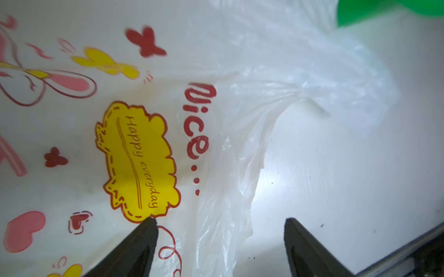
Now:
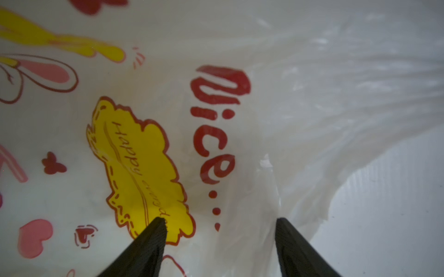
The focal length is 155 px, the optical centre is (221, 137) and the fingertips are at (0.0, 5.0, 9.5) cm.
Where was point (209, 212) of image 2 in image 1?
[191, 181]
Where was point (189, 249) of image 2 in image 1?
[175, 216]
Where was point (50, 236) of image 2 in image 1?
[42, 226]
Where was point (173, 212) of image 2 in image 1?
[162, 189]
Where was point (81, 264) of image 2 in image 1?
[73, 250]
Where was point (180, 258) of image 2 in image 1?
[168, 224]
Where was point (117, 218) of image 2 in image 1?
[112, 201]
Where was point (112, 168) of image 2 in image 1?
[112, 157]
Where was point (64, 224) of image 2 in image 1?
[58, 213]
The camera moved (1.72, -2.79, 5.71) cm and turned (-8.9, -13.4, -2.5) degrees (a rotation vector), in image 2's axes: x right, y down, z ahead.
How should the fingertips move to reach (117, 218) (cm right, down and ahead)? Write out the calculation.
In image 1: (112, 201)
Lens distortion: small
With the camera's turn undone = (112, 201) rotated by (8.9, 13.4, 2.5) degrees = (161, 165)
Shift in y = 165 - 218 = -53 px
Pixels from centre = 165 - 137 = 28 px
Depth = (focal length · move down - pixels from centre · move ahead) / shift = (155 · (-2.79) - 28 · 5.71) / (-53) = (-432.45 - 159.88) / (-53) = -592.33 / (-53) = 11.2 cm
Right of the camera ≈ -7.5 cm
Down from the camera ≈ 5.4 cm
From the fingertips = (right, down, depth) - fingertips = (-7.5, 5.4, 11.2) - (0.0, 5.0, 9.5) = (-7.5, 0.4, 1.7) cm
If I closed now, would that point be between the fingertips? no
